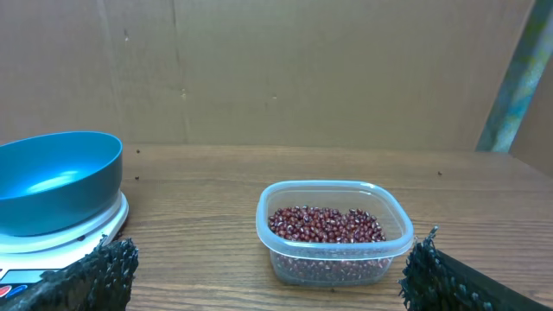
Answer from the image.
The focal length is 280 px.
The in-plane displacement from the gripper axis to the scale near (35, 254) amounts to 256 millimeters to the left and 150 millimeters down.
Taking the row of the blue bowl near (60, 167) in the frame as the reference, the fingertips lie below it.
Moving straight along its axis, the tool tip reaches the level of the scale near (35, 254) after 152 millimeters.
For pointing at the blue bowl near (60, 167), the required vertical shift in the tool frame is down.
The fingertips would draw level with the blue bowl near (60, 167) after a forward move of 278 millimeters.
